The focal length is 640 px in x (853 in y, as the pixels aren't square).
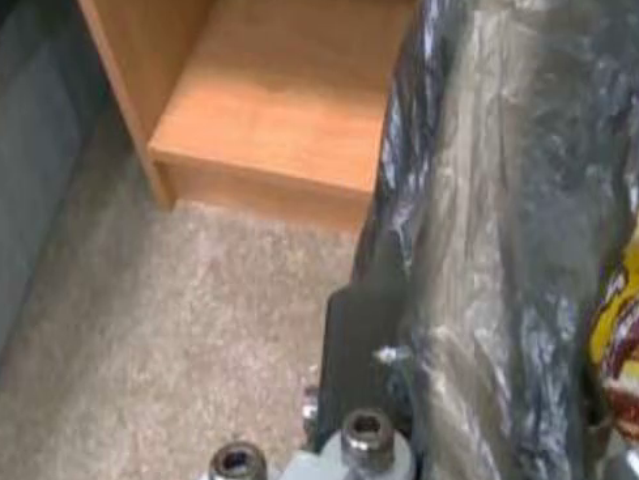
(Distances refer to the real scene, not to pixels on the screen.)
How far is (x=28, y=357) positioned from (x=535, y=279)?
1.857ft

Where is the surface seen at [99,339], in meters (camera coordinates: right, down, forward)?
(-0.195, 0.067, 0.577)

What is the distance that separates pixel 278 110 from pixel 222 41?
95 millimetres

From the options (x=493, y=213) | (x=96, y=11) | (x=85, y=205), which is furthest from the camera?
(x=85, y=205)

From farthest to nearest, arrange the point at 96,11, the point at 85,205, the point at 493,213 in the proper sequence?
the point at 85,205 > the point at 96,11 > the point at 493,213

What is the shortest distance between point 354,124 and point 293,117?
0.06m

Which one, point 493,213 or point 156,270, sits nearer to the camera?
point 493,213

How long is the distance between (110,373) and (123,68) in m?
0.20

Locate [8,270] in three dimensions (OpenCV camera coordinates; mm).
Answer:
(-270, 20, 567)

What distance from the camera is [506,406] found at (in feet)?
0.29

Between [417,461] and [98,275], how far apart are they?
1.825ft

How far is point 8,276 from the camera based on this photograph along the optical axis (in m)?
0.57

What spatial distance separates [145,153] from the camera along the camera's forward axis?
0.60 m

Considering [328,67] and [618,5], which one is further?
[328,67]

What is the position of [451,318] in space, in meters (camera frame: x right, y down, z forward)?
(0.020, 0.009, 0.093)

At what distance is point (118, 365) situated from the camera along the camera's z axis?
564 mm

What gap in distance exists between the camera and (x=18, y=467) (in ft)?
1.74

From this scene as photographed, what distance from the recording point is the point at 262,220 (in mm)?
618

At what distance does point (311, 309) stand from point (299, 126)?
12.4 centimetres

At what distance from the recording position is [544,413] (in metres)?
0.09

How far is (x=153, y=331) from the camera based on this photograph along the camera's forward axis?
576 mm

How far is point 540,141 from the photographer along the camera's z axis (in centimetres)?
9.6
